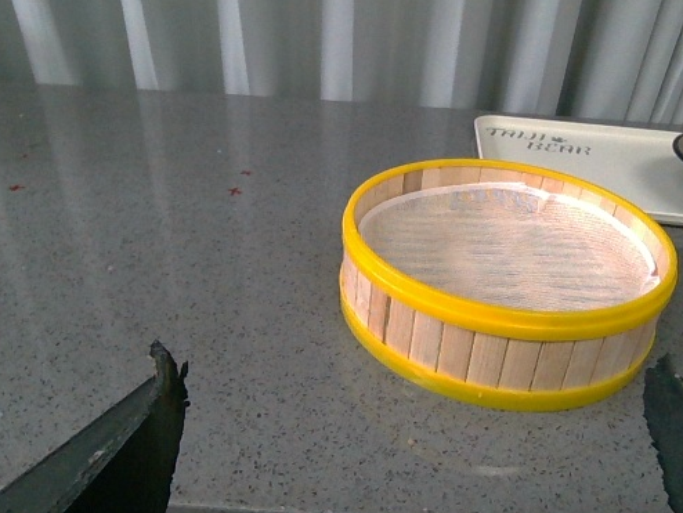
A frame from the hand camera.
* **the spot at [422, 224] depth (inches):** 17.1
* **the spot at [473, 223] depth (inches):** 17.4
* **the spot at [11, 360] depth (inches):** 13.2
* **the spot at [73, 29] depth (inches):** 32.2
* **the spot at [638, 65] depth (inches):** 29.8
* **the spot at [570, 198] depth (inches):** 17.2
